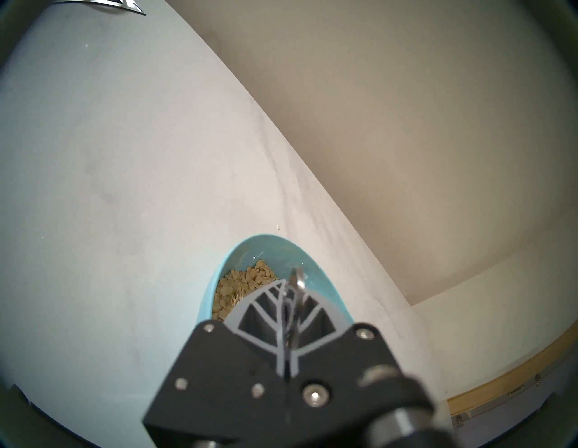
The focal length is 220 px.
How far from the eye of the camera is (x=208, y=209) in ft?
0.79

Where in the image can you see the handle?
[298,278]

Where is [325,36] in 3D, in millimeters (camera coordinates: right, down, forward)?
(125, -627, 655)

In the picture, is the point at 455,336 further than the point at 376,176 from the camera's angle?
Yes

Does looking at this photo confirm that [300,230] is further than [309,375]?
Yes

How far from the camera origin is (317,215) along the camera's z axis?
555 mm

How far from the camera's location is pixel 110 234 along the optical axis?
0.457 ft

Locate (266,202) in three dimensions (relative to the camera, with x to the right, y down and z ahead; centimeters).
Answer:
(-3.5, -3.4, 36.5)

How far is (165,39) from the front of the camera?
0.38m

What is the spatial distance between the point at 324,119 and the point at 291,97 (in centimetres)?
14.5

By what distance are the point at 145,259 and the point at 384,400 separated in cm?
16.8

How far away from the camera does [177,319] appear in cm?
14.8

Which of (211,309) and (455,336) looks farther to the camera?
(455,336)

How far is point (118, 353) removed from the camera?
10.5cm

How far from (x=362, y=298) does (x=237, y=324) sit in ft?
1.59

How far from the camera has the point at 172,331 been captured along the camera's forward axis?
0.14m

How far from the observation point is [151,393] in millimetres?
106

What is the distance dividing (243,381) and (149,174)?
206 millimetres

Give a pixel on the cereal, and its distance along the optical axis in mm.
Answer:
(244,281), 205 mm
